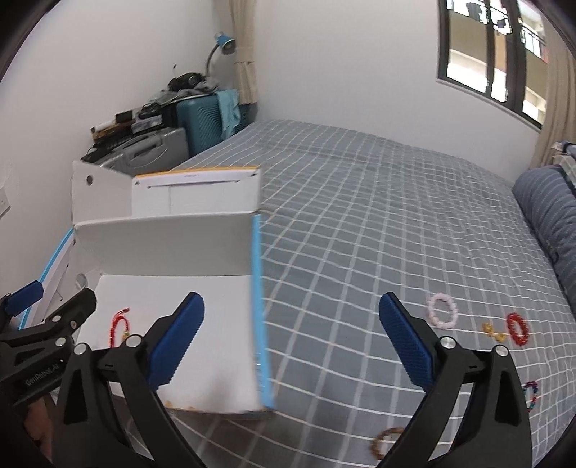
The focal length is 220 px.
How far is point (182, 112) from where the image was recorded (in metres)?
0.789

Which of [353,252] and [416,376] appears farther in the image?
[353,252]

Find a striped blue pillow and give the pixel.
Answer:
(546, 215)

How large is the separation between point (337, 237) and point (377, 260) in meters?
0.097

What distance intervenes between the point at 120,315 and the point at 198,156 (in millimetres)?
740

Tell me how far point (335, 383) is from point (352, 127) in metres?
1.131

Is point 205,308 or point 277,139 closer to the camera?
point 205,308

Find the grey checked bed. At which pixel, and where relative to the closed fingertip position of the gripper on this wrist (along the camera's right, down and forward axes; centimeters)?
(378, 215), offset (21.3, -8.5, 40.9)

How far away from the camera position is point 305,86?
0.993 m

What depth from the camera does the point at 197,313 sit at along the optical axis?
9.6 centimetres

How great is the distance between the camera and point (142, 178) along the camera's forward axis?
45.6 centimetres

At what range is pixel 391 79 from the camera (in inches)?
31.83

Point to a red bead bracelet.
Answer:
(518,328)

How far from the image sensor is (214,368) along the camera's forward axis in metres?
0.227

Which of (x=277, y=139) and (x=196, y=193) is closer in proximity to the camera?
(x=196, y=193)

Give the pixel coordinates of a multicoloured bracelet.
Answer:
(531,395)

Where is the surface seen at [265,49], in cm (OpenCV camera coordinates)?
(-16.3, -103.7, 91.3)

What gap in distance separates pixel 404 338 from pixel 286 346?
0.706ft

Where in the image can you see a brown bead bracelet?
(385,441)

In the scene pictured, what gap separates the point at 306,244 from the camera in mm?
427

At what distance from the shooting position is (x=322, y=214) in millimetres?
524

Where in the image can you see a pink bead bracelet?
[442, 310]

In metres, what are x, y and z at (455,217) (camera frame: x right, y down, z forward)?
(0.506, -0.055, 0.564)
